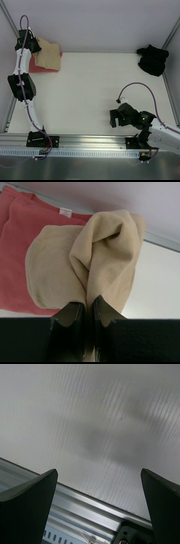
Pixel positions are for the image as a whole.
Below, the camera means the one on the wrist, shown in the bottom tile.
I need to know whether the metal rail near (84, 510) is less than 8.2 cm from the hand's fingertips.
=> no
